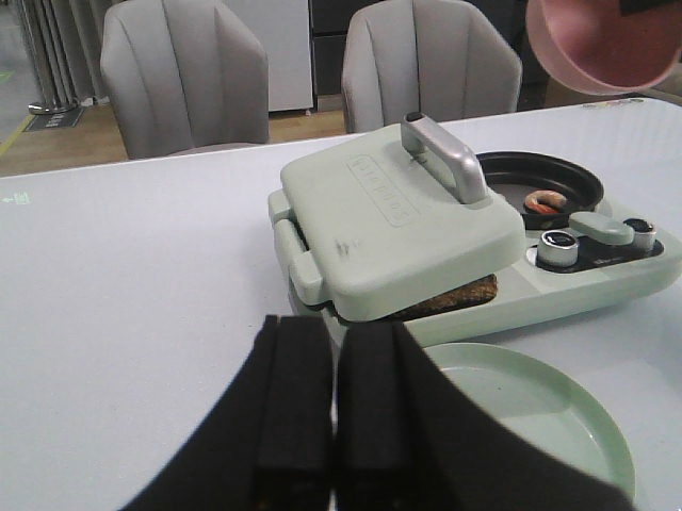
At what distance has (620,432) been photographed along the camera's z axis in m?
0.36

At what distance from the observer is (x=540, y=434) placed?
1.254ft

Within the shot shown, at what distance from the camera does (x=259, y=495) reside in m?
0.07

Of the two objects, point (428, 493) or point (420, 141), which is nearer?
point (428, 493)

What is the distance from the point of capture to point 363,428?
81mm

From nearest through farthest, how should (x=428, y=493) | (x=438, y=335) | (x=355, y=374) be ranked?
(x=428, y=493) → (x=355, y=374) → (x=438, y=335)

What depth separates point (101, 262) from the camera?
2.002ft

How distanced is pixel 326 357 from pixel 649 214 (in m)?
0.69

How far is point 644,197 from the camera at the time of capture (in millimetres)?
709

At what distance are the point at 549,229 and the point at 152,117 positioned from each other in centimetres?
137.8

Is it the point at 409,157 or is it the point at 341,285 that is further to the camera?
the point at 409,157

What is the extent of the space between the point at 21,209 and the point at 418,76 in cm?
103.3

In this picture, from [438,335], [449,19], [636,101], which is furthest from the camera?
[449,19]

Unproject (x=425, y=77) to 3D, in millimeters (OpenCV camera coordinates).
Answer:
(228, -421, 1427)

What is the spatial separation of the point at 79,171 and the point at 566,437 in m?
0.78

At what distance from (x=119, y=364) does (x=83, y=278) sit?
0.16 meters

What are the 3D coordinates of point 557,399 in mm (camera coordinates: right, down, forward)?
(165, 128, 402)

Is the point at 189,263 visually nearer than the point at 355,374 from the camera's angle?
No

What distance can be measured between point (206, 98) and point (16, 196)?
984 millimetres

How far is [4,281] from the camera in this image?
584 millimetres

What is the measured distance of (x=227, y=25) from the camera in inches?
63.43

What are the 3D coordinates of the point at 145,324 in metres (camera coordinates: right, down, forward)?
(-0.192, 0.090, 0.513)

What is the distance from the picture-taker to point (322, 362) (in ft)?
0.31
